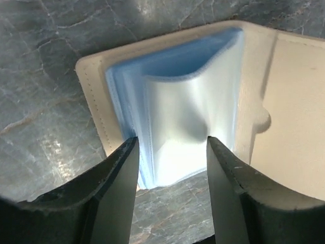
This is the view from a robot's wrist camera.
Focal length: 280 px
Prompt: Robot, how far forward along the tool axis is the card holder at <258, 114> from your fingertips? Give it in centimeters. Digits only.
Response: 2.4

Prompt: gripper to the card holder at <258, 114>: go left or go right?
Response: right

